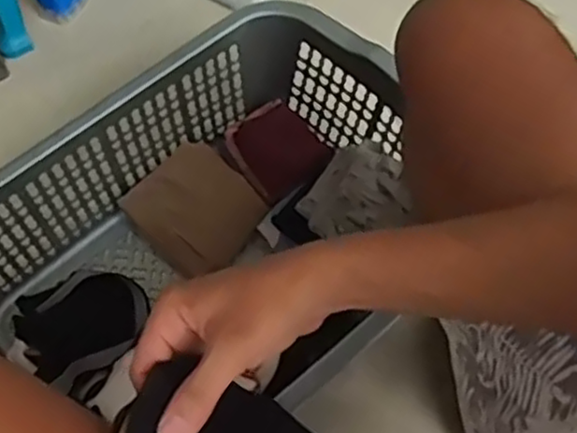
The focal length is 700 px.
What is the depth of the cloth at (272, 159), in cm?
98.1
